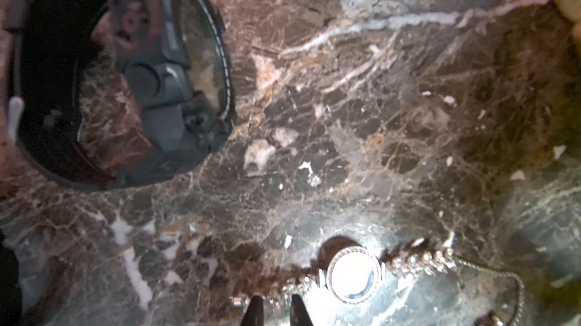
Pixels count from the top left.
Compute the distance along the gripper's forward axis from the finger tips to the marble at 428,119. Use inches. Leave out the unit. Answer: 2.2
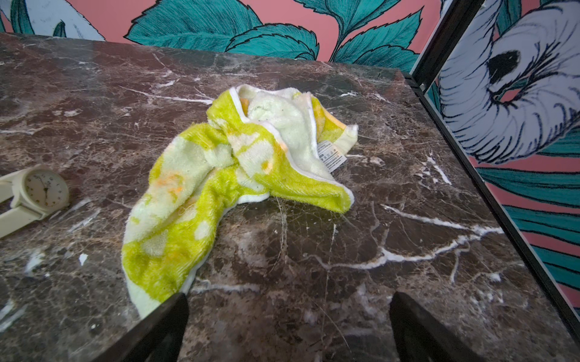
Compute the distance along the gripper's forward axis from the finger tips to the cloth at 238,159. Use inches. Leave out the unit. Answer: 3.9
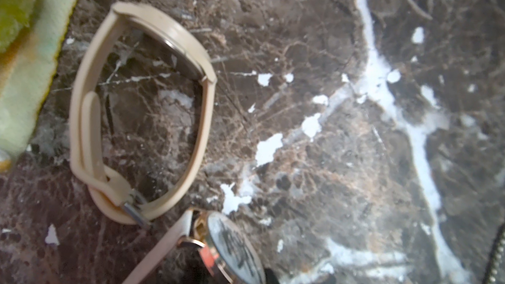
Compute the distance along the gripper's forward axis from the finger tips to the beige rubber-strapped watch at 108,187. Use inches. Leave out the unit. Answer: 0.2
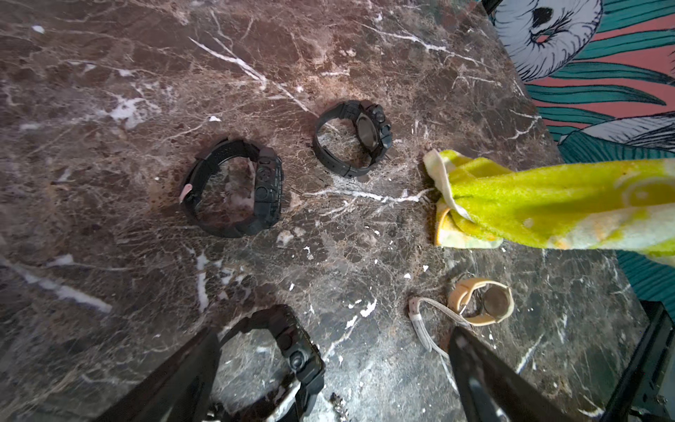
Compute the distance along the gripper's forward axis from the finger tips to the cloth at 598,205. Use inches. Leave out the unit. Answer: 5.2
